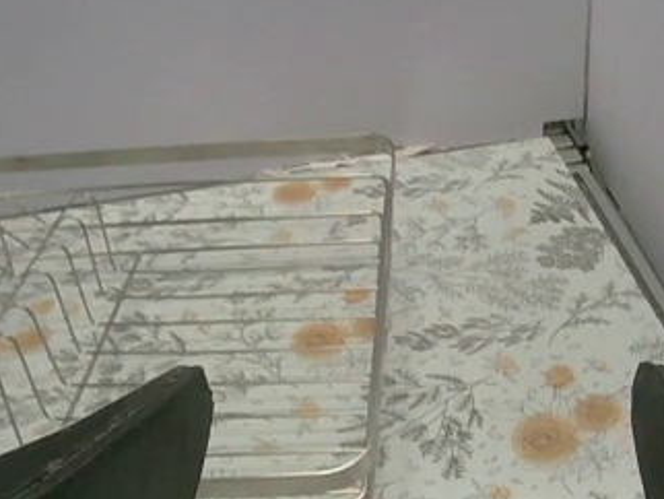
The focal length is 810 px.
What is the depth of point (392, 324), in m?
0.60
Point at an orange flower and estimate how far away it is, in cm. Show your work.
Location: (545, 436)
Edges: (514, 439), (576, 439)
Size in pixels = 576 - 514 = 62 px
Physical size ≈ 3.9 cm
Depth = focal length · physical size / size in pixels = 810 · 3.9 / 62 = 51.0 cm
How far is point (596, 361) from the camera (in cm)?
55.7
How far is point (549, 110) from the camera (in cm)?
81.9
